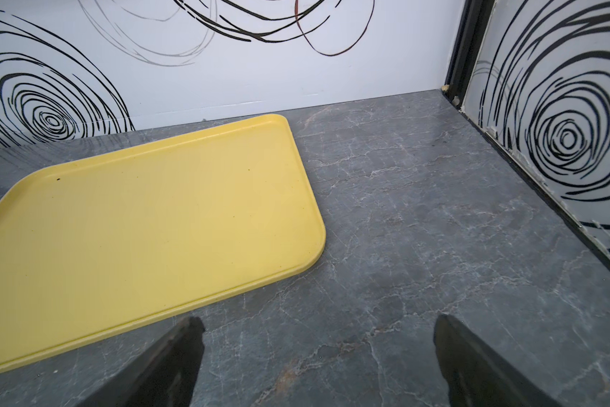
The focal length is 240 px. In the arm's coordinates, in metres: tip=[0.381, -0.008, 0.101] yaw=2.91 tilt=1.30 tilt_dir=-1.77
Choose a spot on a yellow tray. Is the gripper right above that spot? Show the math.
Yellow tray: at (129, 235)
Going straight down, the gripper lands at: (331, 385)
Gap right in the image: about -0.212 m
Gap up in the image: about 0.127 m
Image right, in the arm's axes = (cos(yaw), sin(yaw)) = (cos(2.91), sin(2.91)) = (-0.973, 0.230)
Image up, in the arm's axes = (-sin(yaw), cos(yaw)) = (-0.230, -0.973)
Move = gap right * image right + gap up * image up = -0.212 * (-0.973, 0.230) + 0.127 * (-0.230, -0.973) = (0.177, -0.172) m
Goal = tip + move = (0.381, -0.008) + (0.177, -0.172) = (0.558, -0.180) m
Distance to move = sqrt(0.177^2 + (-0.172)^2) = 0.247 m
Lined up (within 0.02 m)? 0.247 >= 0.02, so no
